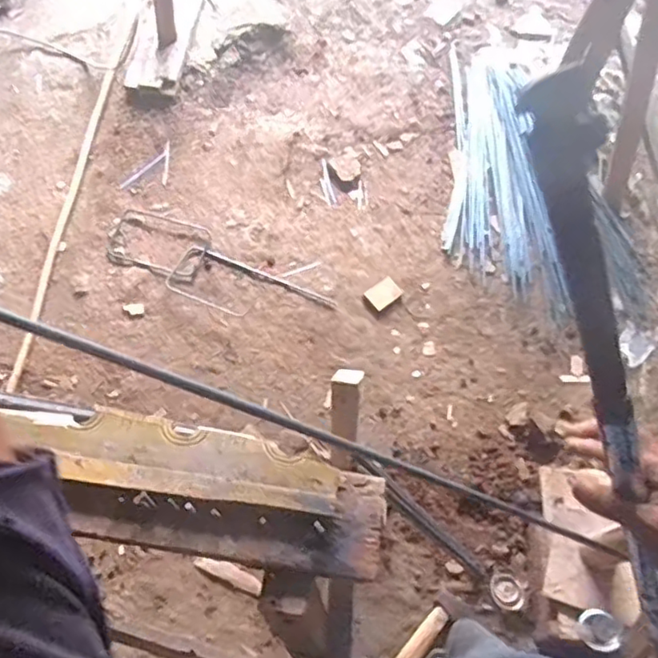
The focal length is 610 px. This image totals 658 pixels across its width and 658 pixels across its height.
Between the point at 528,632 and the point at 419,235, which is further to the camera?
the point at 419,235

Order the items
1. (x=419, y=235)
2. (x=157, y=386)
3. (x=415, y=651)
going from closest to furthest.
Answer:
(x=415, y=651)
(x=157, y=386)
(x=419, y=235)

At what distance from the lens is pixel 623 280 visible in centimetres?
194.4

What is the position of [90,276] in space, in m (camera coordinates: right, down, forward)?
(-0.686, -0.151, 1.752)

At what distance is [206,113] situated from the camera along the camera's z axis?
206.0 cm

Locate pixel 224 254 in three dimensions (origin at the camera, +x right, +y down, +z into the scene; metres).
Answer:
(-0.305, -0.216, 1.784)

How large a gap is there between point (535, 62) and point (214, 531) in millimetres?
2274

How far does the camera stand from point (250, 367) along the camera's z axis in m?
1.664

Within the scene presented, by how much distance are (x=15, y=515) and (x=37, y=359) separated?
5.131 ft

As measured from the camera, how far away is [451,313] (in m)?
1.803

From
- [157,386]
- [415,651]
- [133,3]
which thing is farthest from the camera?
[133,3]

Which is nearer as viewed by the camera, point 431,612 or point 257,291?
point 431,612

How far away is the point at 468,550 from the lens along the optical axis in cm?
148.3

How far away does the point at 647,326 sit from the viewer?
6.075 feet

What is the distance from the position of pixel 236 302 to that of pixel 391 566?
0.802 metres

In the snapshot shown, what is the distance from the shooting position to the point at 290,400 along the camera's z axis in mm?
1643

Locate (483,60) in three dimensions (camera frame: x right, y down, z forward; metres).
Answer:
(0.596, -1.038, 2.358)

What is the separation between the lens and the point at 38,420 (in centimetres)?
74.8

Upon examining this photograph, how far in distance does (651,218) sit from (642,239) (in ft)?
0.352

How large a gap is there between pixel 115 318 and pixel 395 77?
134.5 cm

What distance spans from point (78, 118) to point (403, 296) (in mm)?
1248

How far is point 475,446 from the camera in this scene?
1635 mm
